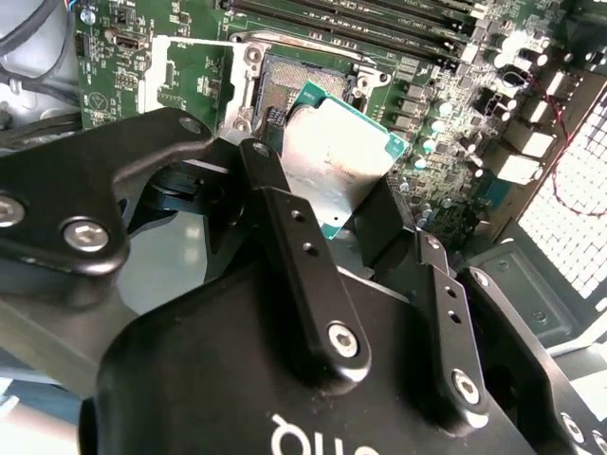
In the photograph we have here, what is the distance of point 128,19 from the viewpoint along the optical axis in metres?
0.218

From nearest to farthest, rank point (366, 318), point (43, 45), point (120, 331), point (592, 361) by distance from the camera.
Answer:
point (120, 331) < point (366, 318) < point (592, 361) < point (43, 45)

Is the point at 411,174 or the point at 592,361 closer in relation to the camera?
the point at 592,361

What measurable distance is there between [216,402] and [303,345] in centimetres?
1.7

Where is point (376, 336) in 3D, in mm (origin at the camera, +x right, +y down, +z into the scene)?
(16, 24, 81)

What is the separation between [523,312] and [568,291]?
0.089 feet

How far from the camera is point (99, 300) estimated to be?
0.216 feet

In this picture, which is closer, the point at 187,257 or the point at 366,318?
the point at 366,318

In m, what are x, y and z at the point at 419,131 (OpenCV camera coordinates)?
(0.083, -0.067, 0.263)

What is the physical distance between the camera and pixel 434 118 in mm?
257

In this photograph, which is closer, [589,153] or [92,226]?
[92,226]

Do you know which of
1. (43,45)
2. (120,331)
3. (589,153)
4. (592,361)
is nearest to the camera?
(120,331)

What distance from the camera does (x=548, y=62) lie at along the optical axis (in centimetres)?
23.3

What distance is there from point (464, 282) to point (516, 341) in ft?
0.079

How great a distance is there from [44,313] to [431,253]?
0.337 ft

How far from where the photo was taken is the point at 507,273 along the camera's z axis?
0.242 metres

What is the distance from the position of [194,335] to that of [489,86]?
0.843ft

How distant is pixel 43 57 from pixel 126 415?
0.281m

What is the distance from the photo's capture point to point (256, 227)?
93mm

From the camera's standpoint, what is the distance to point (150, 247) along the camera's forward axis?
241 mm

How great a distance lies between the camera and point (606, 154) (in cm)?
20.4

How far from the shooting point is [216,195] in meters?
0.111

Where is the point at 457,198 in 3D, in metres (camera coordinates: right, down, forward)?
(0.123, -0.022, 0.296)
